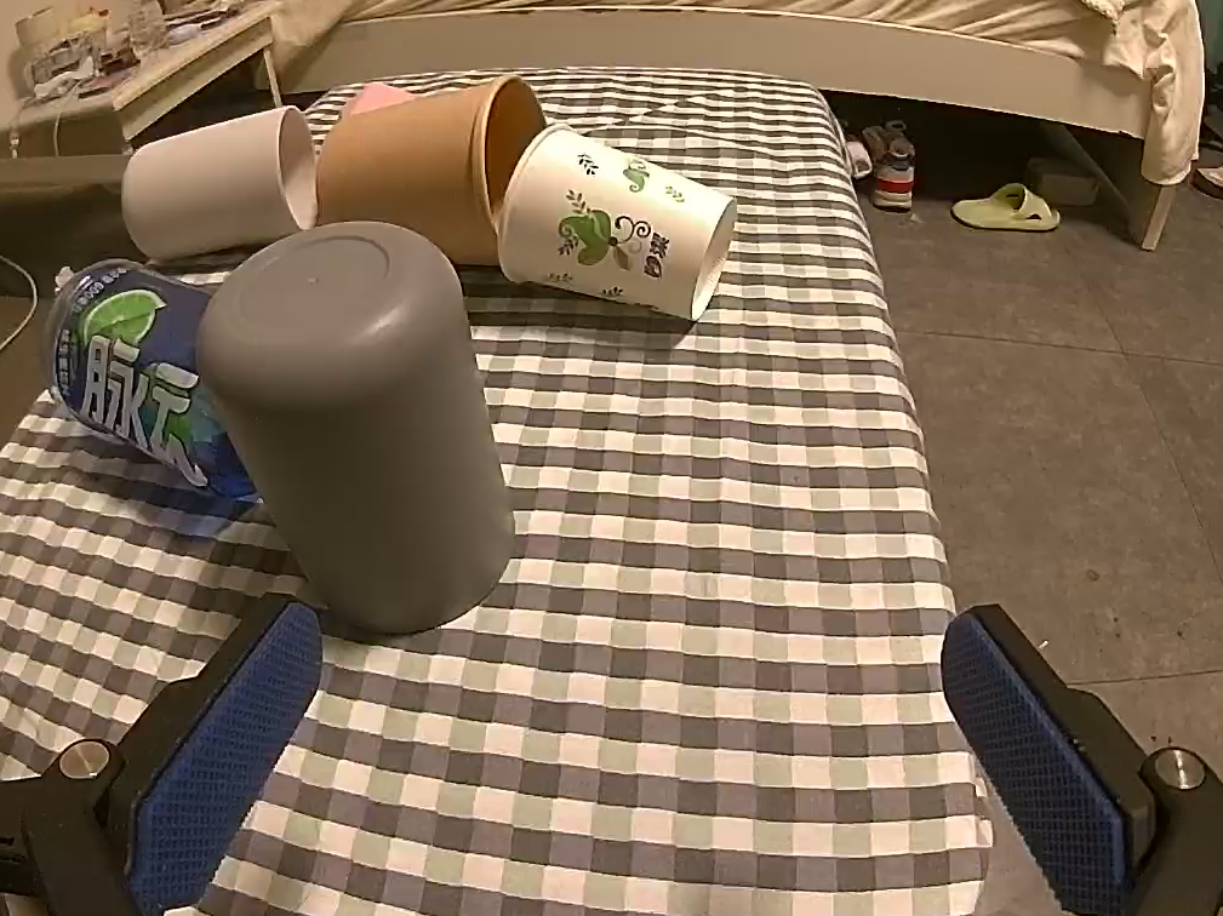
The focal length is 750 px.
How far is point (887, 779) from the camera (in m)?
0.170
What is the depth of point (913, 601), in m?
0.210
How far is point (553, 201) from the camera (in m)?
0.282
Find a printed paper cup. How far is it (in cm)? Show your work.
Location: (618, 234)
Edges: (587, 295), (641, 158)
Span in the image = sqrt((641 - 587)**2 + (295 - 158)**2) = 147 px
Real span ~ 5.9 cm
Depth = focal length * real span / span in the image = 750 * 5.9 / 147 = 30.1 cm
